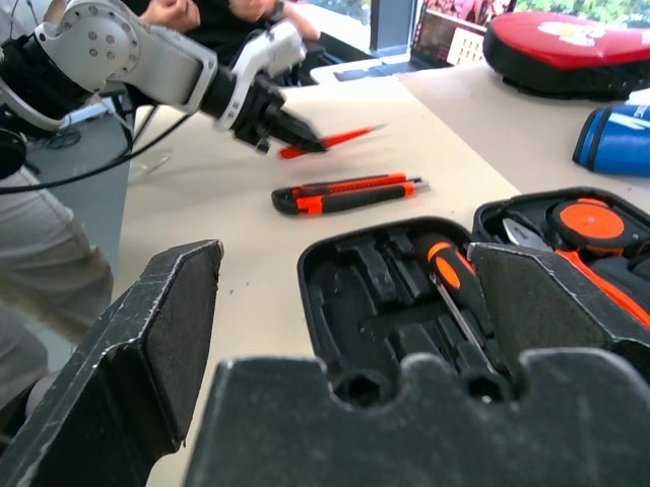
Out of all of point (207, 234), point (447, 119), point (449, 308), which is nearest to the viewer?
point (449, 308)

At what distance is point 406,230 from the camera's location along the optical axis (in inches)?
12.46

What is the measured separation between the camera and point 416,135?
0.47 m

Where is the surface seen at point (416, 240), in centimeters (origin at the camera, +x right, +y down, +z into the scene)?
(7.5, -0.1, 31.1)

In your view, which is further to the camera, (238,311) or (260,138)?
(260,138)

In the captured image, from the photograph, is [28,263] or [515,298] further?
[28,263]

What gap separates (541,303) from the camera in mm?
72

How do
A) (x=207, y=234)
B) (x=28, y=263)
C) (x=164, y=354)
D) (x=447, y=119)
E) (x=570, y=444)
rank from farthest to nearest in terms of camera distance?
(x=28, y=263)
(x=447, y=119)
(x=207, y=234)
(x=164, y=354)
(x=570, y=444)

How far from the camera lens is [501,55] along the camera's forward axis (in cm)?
52.1

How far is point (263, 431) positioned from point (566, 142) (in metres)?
0.49

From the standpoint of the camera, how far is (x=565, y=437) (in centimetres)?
4.3

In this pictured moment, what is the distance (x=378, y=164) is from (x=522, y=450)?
39.7 cm

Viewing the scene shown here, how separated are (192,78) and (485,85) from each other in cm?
41.8

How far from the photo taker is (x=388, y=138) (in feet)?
1.54

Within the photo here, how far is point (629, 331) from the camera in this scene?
5.9 centimetres

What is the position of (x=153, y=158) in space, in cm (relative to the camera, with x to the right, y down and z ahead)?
(-19.2, -9.7, 46.5)

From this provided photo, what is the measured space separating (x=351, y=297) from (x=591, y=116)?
30.4 cm

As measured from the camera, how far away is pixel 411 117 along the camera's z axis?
0.51 metres

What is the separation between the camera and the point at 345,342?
25.1 cm

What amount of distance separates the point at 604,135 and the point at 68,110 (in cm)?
45.2

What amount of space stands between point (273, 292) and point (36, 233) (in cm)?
56.9

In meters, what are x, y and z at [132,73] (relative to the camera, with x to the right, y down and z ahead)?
(-0.145, -0.131, 0.309)

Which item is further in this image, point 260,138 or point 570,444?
point 260,138
